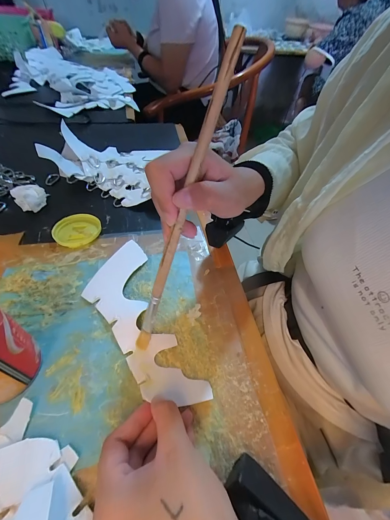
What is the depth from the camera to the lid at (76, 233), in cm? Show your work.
Edges: (52, 238), (101, 223)
Actual size parallel to the image plane ≈ 7.5 cm
Size in pixels = √((101 - 52)² + (238 - 223)²) = 51 px
Focal length ≈ 240 px
Distance from the camera = focal length × actual size / size in pixels = 240 × 7.5 / 51 = 35.3 cm
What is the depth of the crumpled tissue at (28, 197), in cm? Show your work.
Edges: (10, 195), (47, 195)
Actual size parallel to the image plane ≈ 5.9 cm
Size in pixels = 47 - 10 = 37 px
Distance from the camera = focal length × actual size / size in pixels = 240 × 5.9 / 37 = 38.3 cm
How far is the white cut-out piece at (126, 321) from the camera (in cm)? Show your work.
Edges: (116, 252), (191, 405)
Actual size parallel to the image plane ≈ 19.5 cm
Size in pixels = √((191 - 116)² + (405 - 252)²) = 170 px
Distance from the camera = focal length × actual size / size in pixels = 240 × 19.5 / 170 = 27.5 cm
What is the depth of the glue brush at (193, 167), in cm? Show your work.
Edges: (241, 24), (139, 350)
Actual size parallel to the image plane ≈ 28.8 cm
Size in pixels = √((241 - 139)² + (350 - 24)²) = 342 px
Distance from the camera = focal length × actual size / size in pixels = 240 × 28.8 / 342 = 20.2 cm
